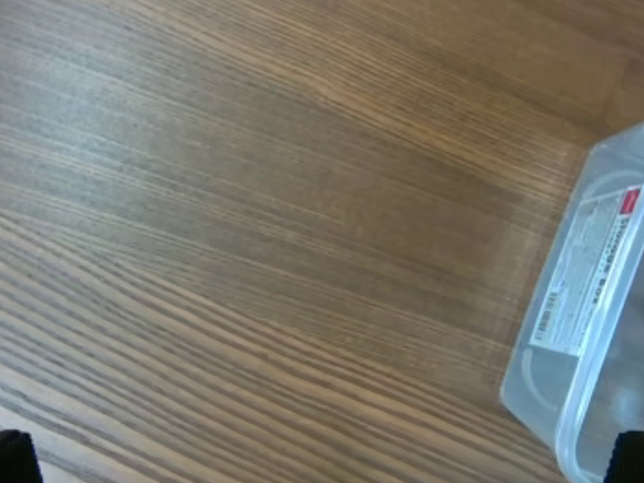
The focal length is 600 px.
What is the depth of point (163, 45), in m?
0.321
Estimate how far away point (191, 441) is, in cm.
32.1
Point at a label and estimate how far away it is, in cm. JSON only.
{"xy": [600, 221], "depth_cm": 27.2}
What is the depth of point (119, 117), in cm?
31.8
